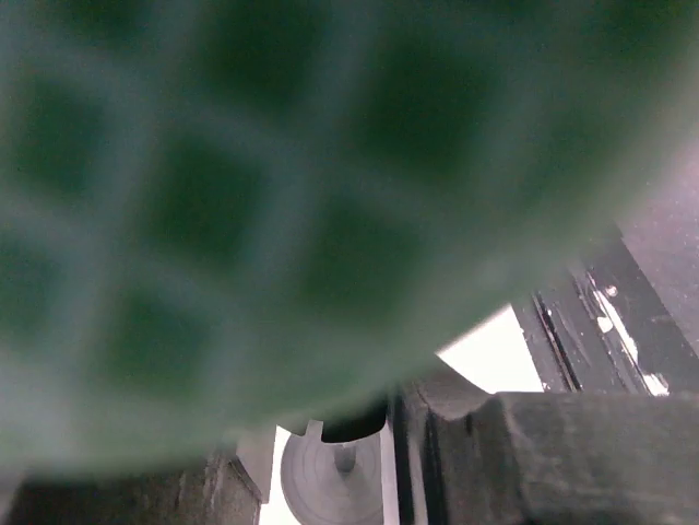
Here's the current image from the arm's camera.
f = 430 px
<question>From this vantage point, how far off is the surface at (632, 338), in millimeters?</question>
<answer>~427 millimeters</answer>
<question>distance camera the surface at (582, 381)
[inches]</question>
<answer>~16.0 inches</answer>
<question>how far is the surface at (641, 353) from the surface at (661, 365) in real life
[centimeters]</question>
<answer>~1.9 centimeters</answer>
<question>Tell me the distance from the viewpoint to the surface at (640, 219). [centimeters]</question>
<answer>~51.9 centimeters</answer>
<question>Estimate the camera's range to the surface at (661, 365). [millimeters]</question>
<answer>~408 millimeters</answer>
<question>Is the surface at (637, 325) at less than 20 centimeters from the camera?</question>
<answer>no</answer>
